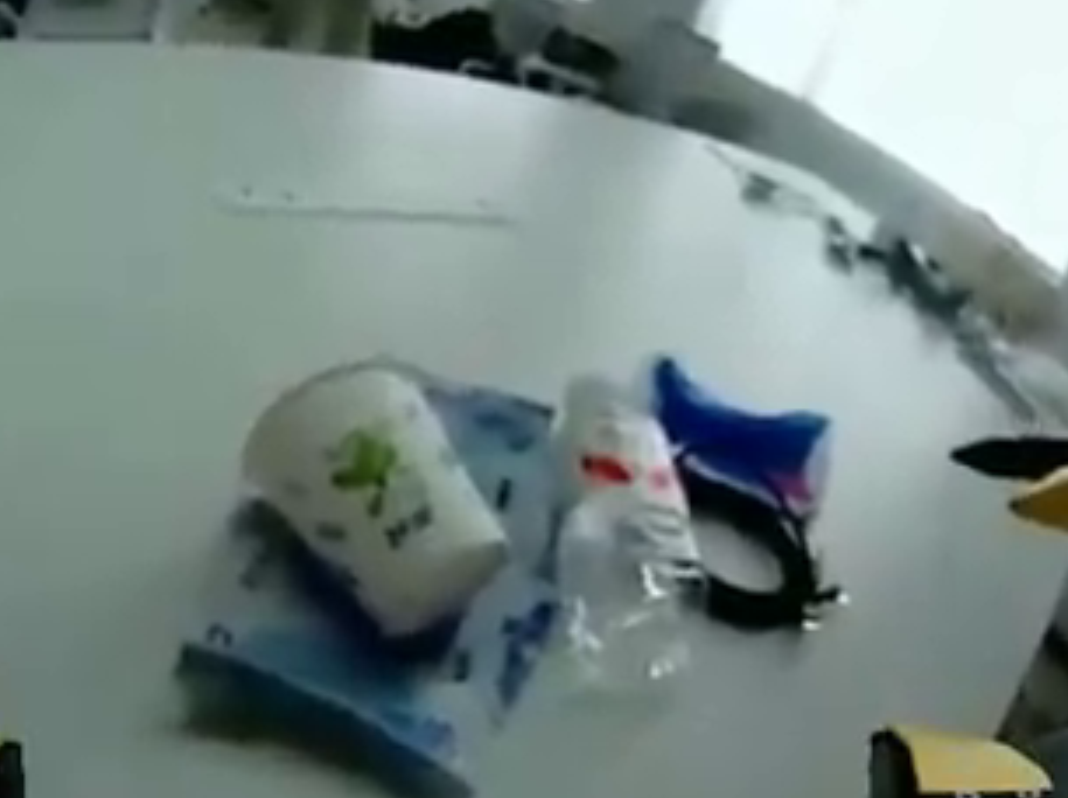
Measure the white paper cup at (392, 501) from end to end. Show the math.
Real size ≈ 9.3 cm
Edges: (293, 391), (475, 594)
Size in pixels = √((475 − 293)² + (594 − 391)²) = 273 px
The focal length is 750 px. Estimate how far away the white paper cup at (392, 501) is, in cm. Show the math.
Depth = focal length × real size / size in pixels = 750 × 9.3 / 273 = 25.5 cm
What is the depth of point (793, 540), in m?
0.38
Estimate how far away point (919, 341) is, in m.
0.88
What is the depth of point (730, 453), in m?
0.43
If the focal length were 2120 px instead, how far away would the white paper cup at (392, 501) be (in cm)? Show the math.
Depth = focal length × real size / size in pixels = 2120 × 9.3 / 273 = 72.2 cm
